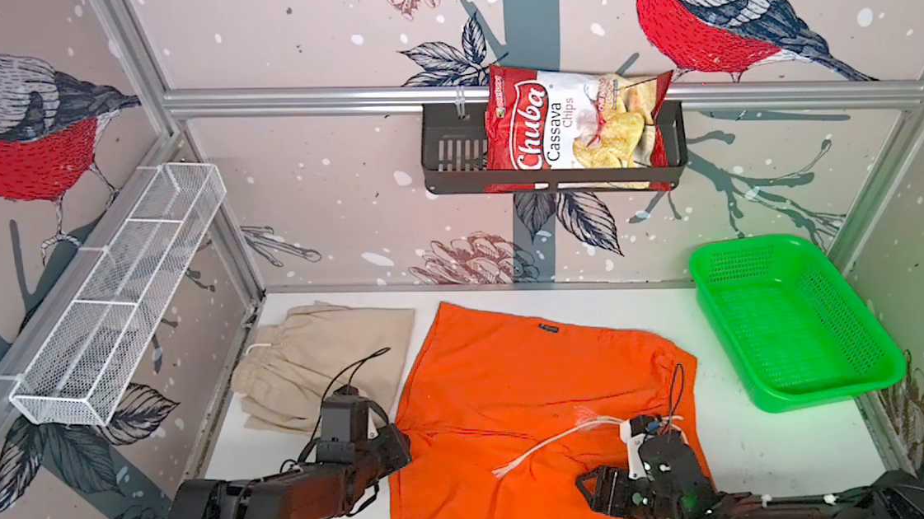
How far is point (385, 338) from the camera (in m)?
1.102
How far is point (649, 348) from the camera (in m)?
1.098
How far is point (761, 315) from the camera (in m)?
1.183
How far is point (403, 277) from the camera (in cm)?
126.3
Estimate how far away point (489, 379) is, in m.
1.080
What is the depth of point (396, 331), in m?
1.125
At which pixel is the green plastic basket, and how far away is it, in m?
(770, 305), 1.201 m
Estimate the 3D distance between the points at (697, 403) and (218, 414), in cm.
86.7
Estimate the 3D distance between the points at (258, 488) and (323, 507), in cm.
14.6
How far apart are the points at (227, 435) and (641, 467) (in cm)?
70.1
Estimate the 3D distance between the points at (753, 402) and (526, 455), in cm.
42.3
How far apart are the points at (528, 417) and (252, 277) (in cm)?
65.3
